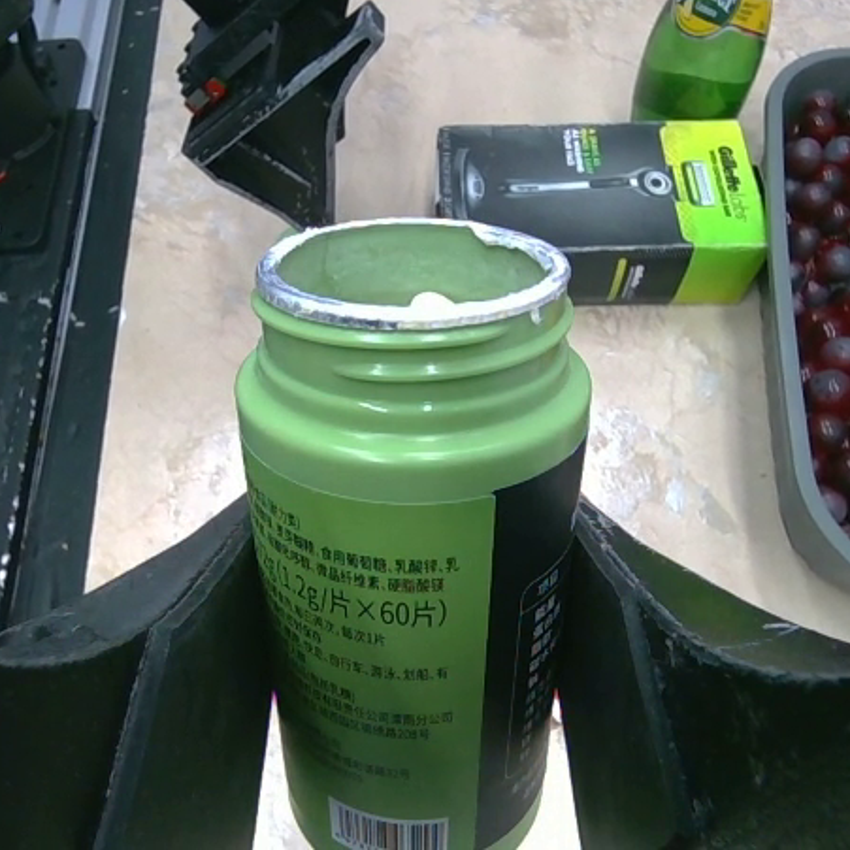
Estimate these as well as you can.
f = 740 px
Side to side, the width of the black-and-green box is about 107 mm.
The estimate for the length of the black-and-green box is 180 mm.
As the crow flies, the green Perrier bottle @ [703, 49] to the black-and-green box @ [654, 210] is 93 mm.
